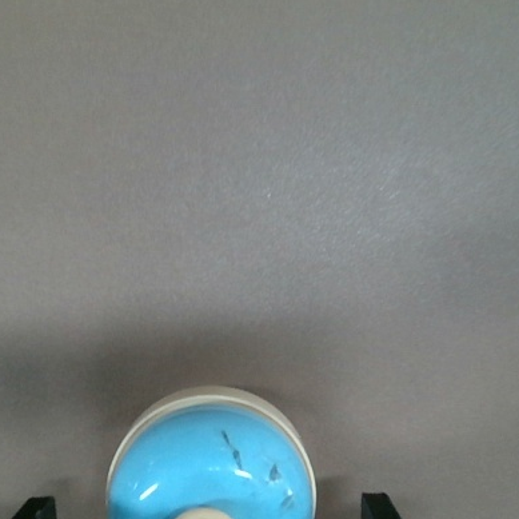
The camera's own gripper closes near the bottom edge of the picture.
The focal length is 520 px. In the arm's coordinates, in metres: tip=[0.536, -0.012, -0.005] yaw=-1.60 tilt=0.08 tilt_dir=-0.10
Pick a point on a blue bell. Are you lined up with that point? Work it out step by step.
Blue bell: at (212, 502)
Going straight down, the gripper lands at: (209, 504)
Error right in the image ≈ 0.004 m
Error up in the image ≈ 0.014 m
Image right, in the arm's axes = (cos(yaw), sin(yaw)) = (cos(-1.60), sin(-1.60)) = (-0.029, -1.000)
Image up, in the arm's axes = (-sin(yaw), cos(yaw)) = (1.000, -0.029)
Move = error right * image right + error up * image up = 0.004 * (-0.029, -1.000) + 0.014 * (1.000, -0.029) = (0.014, -0.004) m
Goal = tip + move = (0.536, -0.012) + (0.014, -0.004) = (0.550, -0.016) m
Distance to move = sqrt(0.014^2 + (-0.004)^2) = 0.015 m
Lined up (within 0.02 m)? 0.015 < 0.02, so yes
